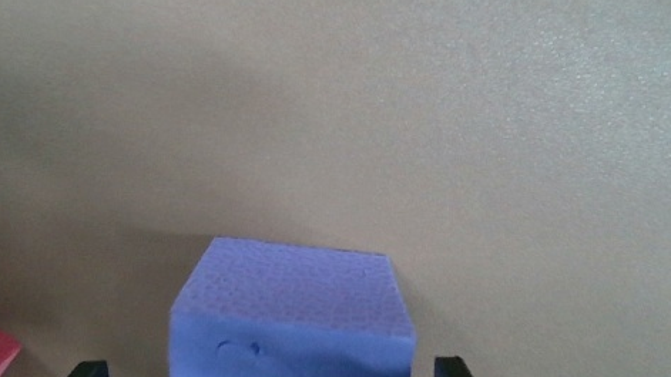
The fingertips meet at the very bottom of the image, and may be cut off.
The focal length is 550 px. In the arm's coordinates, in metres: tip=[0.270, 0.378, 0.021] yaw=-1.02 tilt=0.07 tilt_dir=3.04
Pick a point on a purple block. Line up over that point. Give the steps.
Purple block: at (292, 336)
Spot straight below the gripper: (273, 367)
Error right in the picture ≈ 0.008 m
Error up in the picture ≈ 0.028 m
Picture right, in the arm's axes = (cos(yaw), sin(yaw)) = (cos(-1.02), sin(-1.02)) = (0.523, -0.852)
Picture up, in the arm's axes = (-sin(yaw), cos(yaw)) = (0.852, 0.523)
Move = error right × picture right + error up × picture up = 0.008 × (0.523, -0.852) + 0.028 × (0.852, 0.523) = (0.028, 0.008) m
New position = tip + move = (0.270, 0.378) + (0.028, 0.008) = (0.298, 0.386) m
Distance to move = √(0.028² + 0.008²) = 0.029 m
Already lined up (within 0.02 m)? 0.029 ≥ 0.02, so no
